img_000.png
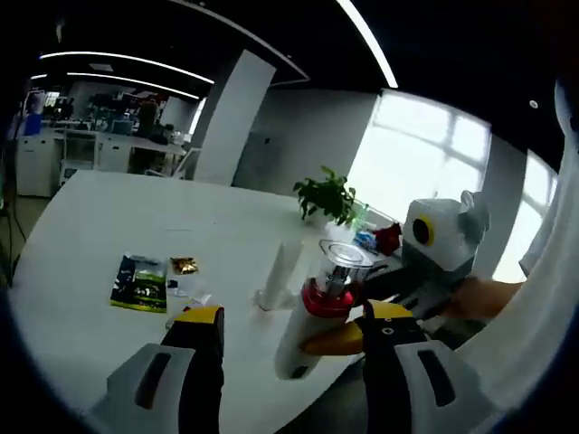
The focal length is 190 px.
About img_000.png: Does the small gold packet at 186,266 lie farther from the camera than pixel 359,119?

no

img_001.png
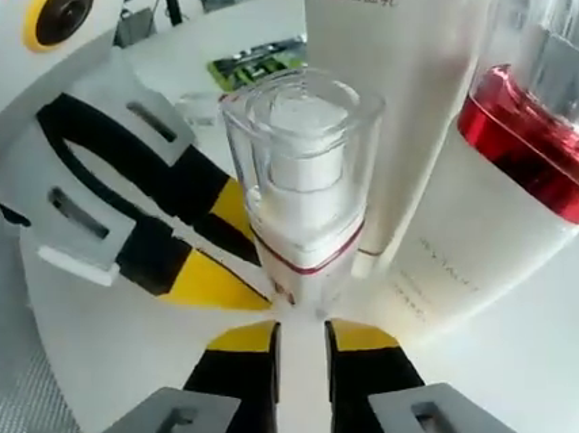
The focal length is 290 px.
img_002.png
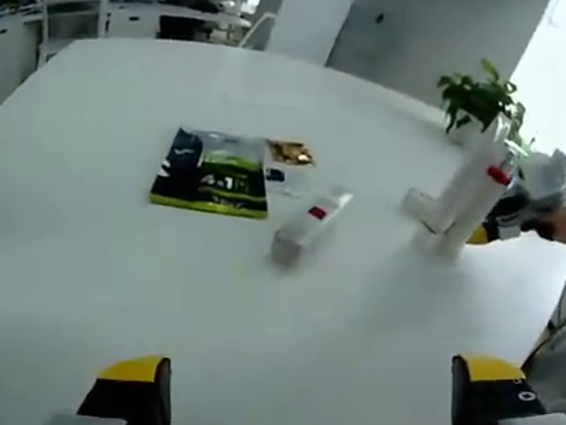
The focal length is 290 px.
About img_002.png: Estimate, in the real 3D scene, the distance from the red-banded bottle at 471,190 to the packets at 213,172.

11.0 in

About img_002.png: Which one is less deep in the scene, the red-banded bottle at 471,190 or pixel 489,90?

the red-banded bottle at 471,190

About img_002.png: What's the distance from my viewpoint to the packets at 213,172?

12.3 in

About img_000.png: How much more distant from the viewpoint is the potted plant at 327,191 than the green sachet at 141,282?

30.7 in

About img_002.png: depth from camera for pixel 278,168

14.3 in

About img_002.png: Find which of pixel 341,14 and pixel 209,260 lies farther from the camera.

pixel 341,14

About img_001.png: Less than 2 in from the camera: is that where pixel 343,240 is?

no

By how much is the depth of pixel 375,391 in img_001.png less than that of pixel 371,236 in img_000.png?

42.7 in

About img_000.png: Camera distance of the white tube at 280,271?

12.2 in

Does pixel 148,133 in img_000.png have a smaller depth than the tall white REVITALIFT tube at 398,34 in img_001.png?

no

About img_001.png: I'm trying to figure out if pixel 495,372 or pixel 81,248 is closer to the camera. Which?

pixel 81,248

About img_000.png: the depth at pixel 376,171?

92.5 in

